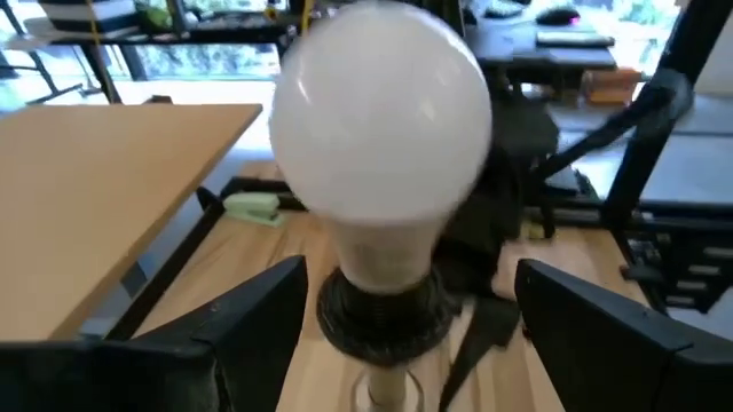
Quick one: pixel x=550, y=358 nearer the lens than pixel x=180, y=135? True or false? True
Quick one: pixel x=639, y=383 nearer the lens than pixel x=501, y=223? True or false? True
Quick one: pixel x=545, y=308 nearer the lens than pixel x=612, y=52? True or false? True
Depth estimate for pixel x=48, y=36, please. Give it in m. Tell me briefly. 1.857 metres or so.
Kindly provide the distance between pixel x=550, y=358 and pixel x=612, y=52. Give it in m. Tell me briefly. It comes to 0.913 metres.
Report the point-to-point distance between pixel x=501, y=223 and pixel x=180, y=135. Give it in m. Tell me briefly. About 0.837 metres apart.
